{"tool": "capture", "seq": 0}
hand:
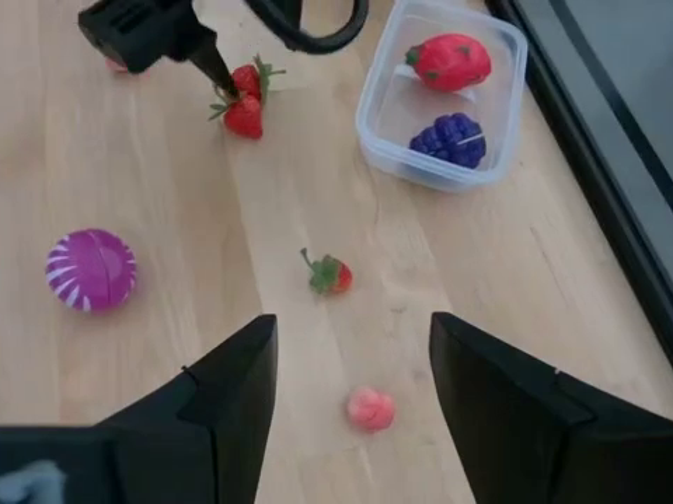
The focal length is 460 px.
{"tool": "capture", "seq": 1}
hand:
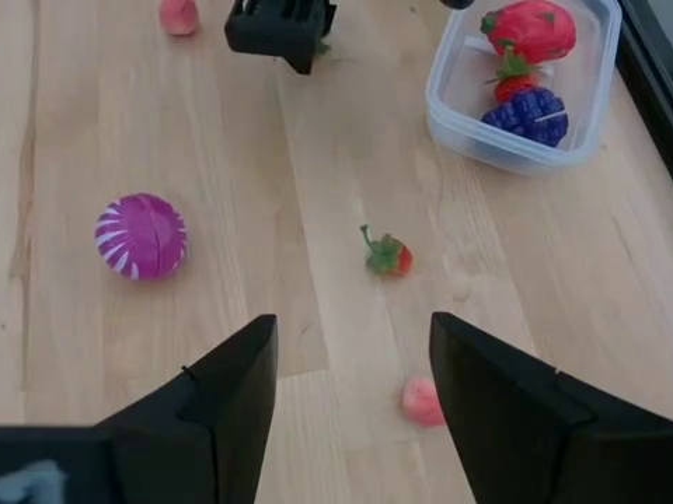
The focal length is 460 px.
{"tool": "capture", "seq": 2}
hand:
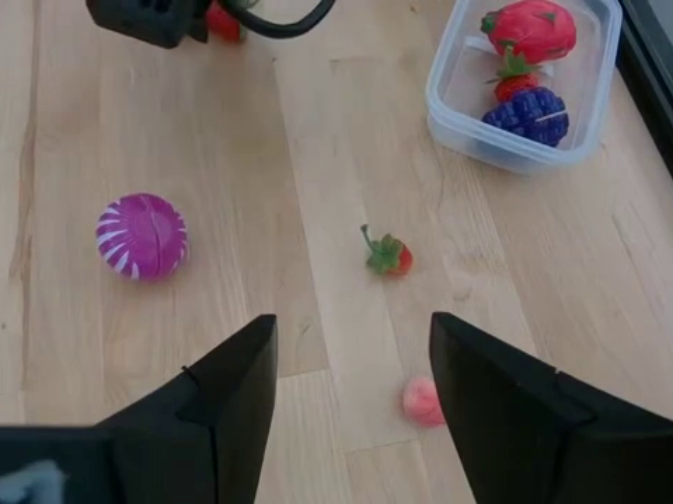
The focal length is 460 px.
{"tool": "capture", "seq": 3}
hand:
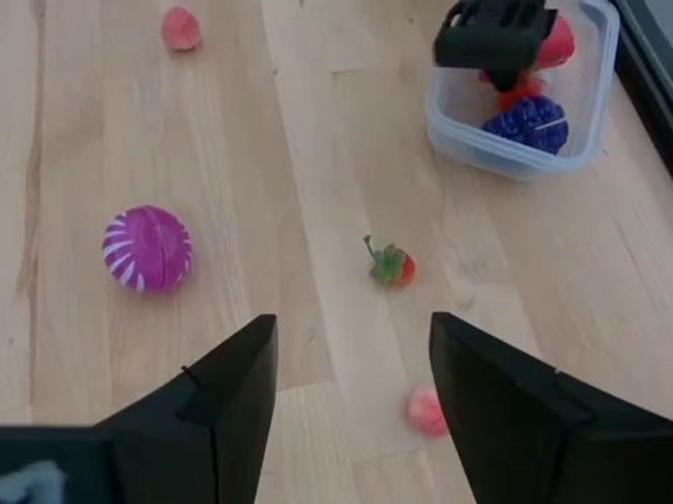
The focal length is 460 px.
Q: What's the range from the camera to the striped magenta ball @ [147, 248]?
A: Approximately 269 millimeters.
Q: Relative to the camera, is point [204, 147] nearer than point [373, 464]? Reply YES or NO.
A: NO
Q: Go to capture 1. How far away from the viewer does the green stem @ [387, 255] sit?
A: That's 310 millimeters.
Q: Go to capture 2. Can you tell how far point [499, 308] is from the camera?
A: Depth: 319 millimeters.
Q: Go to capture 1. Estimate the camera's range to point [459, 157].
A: Approximately 360 millimeters.
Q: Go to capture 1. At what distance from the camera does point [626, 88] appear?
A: Its depth is about 404 millimeters.
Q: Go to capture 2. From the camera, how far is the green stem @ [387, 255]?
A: Maybe 310 millimeters.
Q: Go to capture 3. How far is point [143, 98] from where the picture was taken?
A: The depth is 356 millimeters.
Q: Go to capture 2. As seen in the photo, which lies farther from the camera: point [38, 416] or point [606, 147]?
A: Point [606, 147] sits farther back.
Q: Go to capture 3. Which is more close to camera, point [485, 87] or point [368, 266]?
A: Should be point [368, 266].
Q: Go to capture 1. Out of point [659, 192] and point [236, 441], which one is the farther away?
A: Point [659, 192] is deeper.
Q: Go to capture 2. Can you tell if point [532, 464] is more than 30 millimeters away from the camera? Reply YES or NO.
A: YES
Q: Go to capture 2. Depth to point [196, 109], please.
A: Roughly 348 millimeters from the viewpoint.
